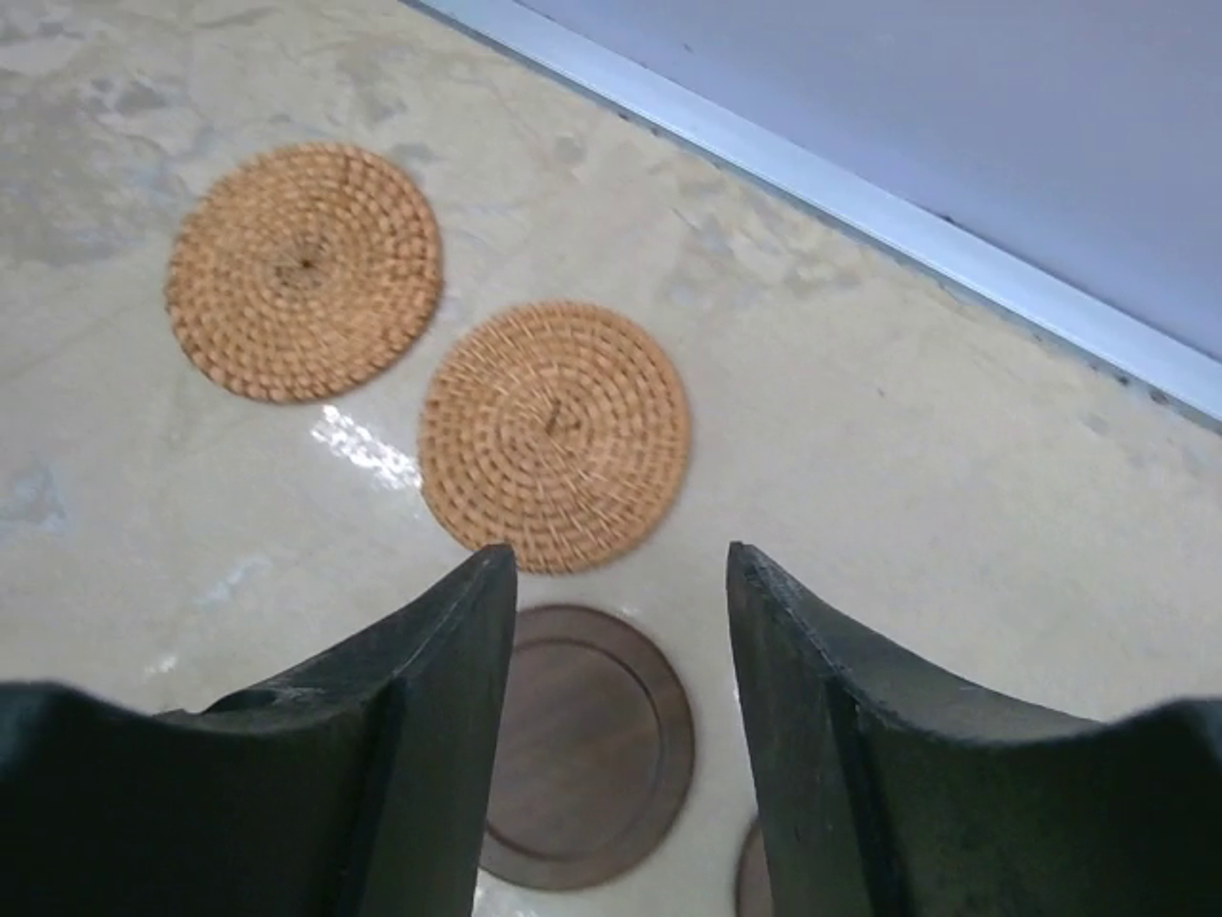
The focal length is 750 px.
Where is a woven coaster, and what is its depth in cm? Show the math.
Pixel: (302, 285)
Edges: (170, 272), (440, 272)
Apparent size = 440 - 170 = 270 px
Real size ≈ 10.6 cm
Distance from the camera = focal length · real size / apparent size = 750 · 10.6 / 270 = 29.4 cm
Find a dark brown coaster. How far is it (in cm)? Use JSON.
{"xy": [596, 753], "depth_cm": 24.5}
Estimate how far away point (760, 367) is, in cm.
27.6
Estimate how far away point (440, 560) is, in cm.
26.6
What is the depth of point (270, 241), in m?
0.29
